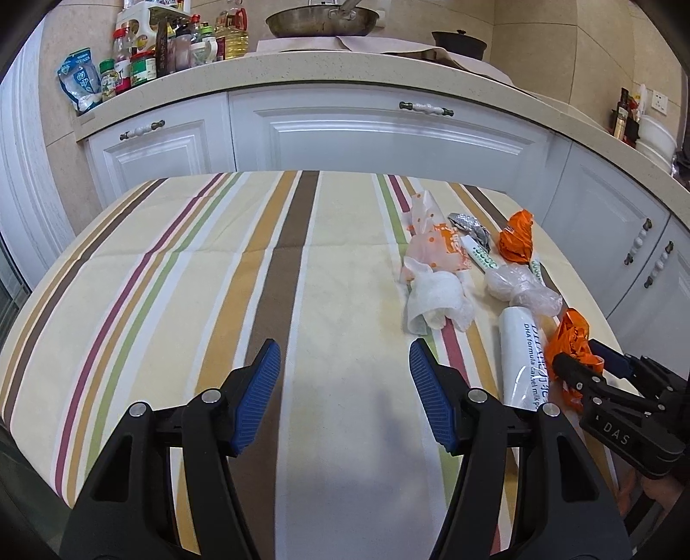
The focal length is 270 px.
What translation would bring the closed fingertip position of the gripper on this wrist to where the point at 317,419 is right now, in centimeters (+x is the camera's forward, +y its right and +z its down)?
(1.4, -1.7, 5.1)

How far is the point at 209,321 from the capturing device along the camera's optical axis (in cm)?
19.2

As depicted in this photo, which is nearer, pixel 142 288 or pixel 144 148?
pixel 142 288

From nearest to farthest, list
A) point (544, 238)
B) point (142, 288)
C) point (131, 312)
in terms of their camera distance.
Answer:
point (131, 312), point (142, 288), point (544, 238)

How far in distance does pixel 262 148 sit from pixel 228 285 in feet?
1.250

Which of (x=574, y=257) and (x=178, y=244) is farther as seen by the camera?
(x=574, y=257)

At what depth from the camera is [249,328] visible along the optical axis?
190 millimetres

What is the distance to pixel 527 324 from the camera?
16.7 cm

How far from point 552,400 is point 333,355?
0.584 ft

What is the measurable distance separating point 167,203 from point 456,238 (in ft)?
1.335

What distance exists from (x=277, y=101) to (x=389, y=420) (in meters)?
0.525

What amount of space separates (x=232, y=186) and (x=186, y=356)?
0.988ft

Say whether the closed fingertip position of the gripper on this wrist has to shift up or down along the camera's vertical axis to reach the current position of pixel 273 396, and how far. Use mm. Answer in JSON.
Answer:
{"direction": "down", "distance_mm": 41}

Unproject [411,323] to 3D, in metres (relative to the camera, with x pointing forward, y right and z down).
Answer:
(0.188, 0.048, 0.033)

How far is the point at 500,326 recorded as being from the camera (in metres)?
0.183

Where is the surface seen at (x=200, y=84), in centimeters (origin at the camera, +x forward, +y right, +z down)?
(34.1, -27.1, -36.0)

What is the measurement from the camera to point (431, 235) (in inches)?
8.68

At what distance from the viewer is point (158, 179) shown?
1.391 ft

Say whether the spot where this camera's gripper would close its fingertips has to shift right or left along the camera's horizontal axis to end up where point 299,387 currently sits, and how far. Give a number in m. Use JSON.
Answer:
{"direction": "left", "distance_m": 0.030}

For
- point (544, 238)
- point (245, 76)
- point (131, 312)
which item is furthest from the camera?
point (245, 76)

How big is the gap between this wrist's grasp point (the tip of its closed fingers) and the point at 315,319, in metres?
0.073

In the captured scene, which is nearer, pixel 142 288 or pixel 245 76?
pixel 142 288

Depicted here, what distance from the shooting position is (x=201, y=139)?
1.396ft

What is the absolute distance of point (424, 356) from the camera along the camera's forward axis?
0.334 ft

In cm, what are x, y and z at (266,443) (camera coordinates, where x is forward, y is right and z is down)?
(13.0, -4.7, 9.7)

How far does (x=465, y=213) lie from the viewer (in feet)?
1.126
